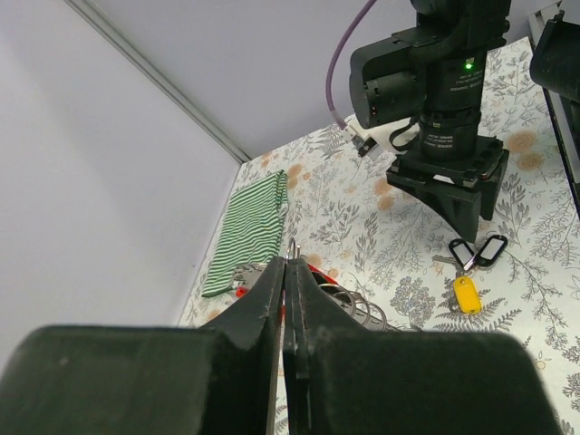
measured depth of point x=321, y=228 ... 63 cm
depth diff point x=29, y=294 - point x=542, y=267 ... 21 cm
nearer to lens (point x=465, y=57 / point x=509, y=43) ... Point x=465, y=57
camera depth of point x=371, y=222 ... 57 cm
